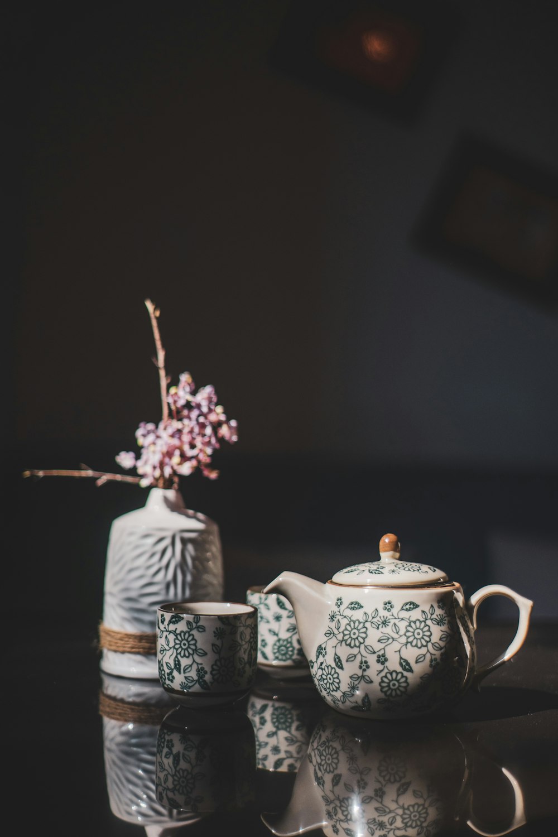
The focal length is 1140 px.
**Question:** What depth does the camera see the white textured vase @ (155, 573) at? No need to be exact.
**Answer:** about 0.89 m

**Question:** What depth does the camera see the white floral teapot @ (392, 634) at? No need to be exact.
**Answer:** about 0.75 m

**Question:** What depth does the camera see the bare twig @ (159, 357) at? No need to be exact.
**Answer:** about 1.00 m

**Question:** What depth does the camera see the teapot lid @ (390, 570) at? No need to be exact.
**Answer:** about 0.77 m

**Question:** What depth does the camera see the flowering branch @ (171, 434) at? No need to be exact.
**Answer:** about 0.93 m

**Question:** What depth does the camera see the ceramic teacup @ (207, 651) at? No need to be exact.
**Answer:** about 0.78 m

